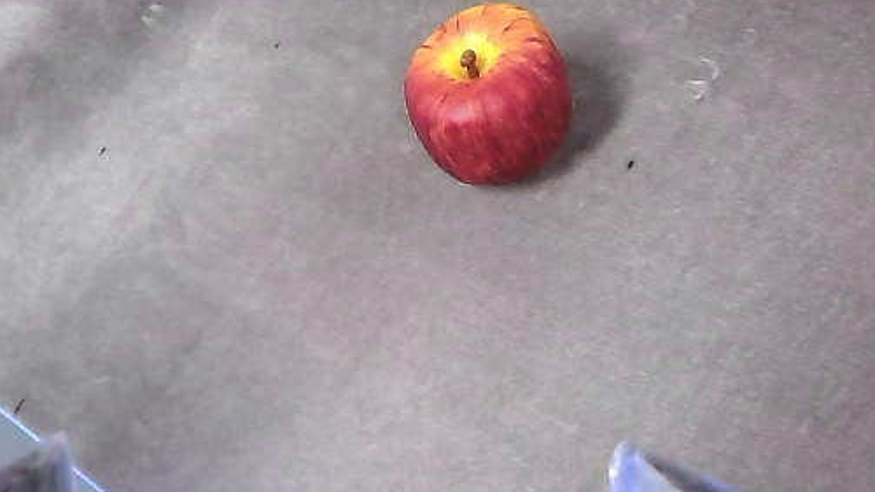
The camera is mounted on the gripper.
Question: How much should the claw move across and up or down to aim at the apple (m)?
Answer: 0.057 to the right; 0.040 up

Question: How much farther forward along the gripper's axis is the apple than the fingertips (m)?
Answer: 0.214

